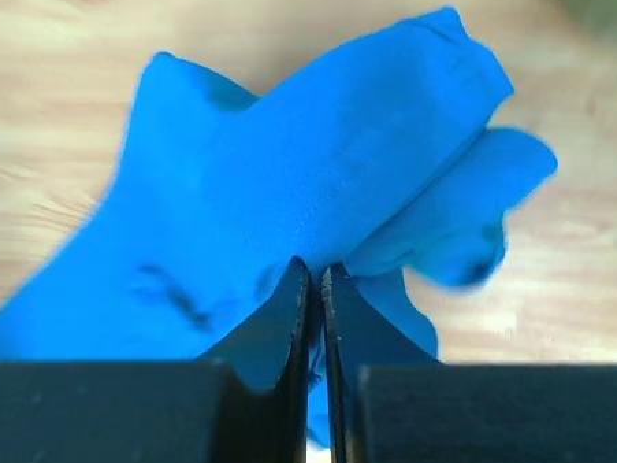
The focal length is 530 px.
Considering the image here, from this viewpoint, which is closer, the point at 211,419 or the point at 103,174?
the point at 211,419

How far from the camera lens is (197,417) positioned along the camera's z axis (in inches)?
1.29

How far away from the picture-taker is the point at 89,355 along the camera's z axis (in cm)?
43.2

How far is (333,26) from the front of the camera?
0.37 m

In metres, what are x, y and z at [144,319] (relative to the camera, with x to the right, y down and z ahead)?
(-0.127, 0.068, 0.417)

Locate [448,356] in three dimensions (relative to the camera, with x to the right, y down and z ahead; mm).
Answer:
(100, 89, 384)

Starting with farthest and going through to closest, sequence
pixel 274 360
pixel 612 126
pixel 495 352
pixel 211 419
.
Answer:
pixel 495 352
pixel 612 126
pixel 274 360
pixel 211 419

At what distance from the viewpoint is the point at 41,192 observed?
43.8cm

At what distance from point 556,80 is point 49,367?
0.37m

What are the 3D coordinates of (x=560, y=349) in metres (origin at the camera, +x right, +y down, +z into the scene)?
(0.174, 0.082, 0.366)

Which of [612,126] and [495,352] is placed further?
[495,352]

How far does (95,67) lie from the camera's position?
1.356ft

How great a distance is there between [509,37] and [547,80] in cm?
3.8

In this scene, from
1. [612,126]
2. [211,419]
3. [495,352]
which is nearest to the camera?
[211,419]

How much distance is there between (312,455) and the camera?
0.41 metres

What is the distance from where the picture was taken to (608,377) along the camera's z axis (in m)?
0.03

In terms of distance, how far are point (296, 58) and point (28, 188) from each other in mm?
249

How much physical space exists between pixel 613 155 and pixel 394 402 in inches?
14.53

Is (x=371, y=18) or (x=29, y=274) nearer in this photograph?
(x=371, y=18)

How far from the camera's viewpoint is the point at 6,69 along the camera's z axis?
431mm

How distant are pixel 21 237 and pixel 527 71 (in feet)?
1.37

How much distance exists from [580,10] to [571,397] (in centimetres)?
37.5

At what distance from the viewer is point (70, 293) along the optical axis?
433mm
